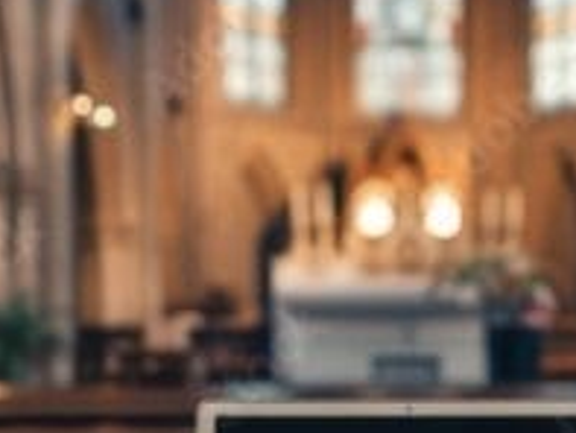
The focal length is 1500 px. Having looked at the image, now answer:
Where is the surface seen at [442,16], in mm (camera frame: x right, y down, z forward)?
(3377, -4324, 32522)

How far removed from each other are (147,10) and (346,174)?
6.59 meters

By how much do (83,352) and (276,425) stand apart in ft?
62.2

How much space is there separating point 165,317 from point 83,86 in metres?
4.76

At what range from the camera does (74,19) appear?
21.7m

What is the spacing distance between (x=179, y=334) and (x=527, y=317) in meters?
10.6

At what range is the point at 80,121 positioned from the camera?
79.2ft

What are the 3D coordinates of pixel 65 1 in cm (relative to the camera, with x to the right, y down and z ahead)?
(-284, -276, 1980)

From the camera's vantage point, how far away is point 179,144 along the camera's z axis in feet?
92.8

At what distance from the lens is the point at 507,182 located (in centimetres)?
3129

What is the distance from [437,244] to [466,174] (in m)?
15.1

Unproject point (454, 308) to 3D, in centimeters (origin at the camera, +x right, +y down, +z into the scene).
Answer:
(167, 92, 1482)

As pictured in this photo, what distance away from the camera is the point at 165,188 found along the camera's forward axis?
2755 centimetres

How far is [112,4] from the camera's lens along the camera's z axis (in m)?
24.1

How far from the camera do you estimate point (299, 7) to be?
32.3 meters

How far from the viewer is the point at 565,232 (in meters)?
30.7

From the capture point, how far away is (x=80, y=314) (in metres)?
24.1
